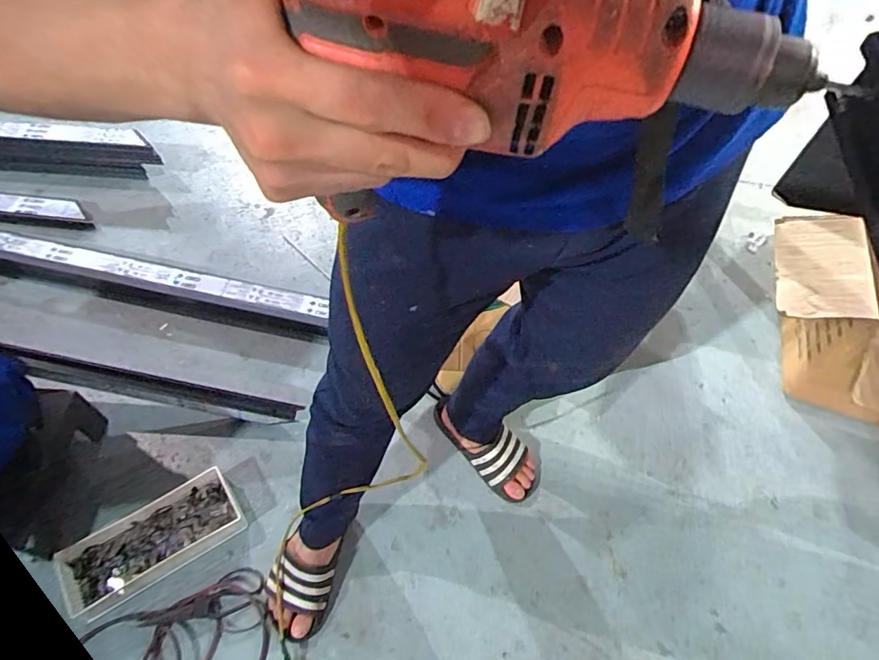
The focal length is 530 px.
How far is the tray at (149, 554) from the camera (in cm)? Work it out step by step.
Opposite edges: (62, 593), (236, 497)
Physical size ≈ 38.1 cm
Apparent size = √((236 − 62)² + (593 − 497)²) = 199 px
Depth = focal length × physical size / apparent size = 530 × 38.1 / 199 = 101.5 cm
